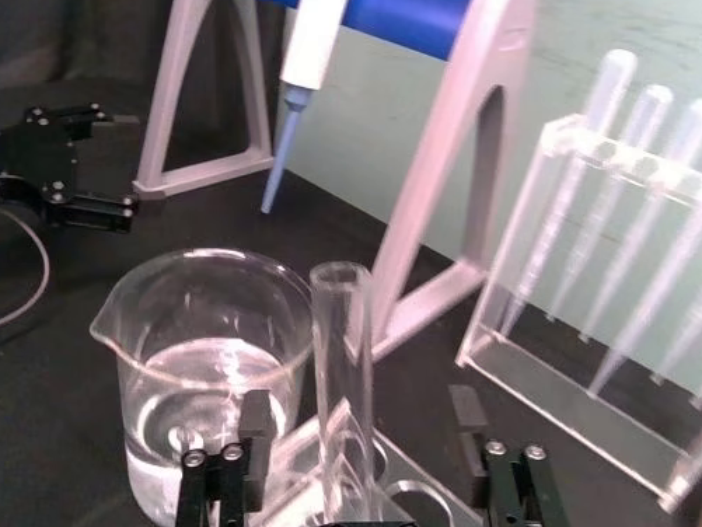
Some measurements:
<question>Point <353, 73> or point <523, 212>, which one's closer? Format: JSON</question>
<answer>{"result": "point <523, 212>"}</answer>
<question>Point <621, 365> or point <95, 215>, which one's closer? Format: JSON</question>
<answer>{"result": "point <95, 215>"}</answer>
<question>How far away from the viewer does point <46, 194> sit (inches)? No need to be exact. Format: JSON</question>
<answer>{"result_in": 13}</answer>
<question>From point <621, 365>, how far is point <95, 215> (inches)? No need to be exact. Format: JSON</question>
<answer>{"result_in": 16}</answer>
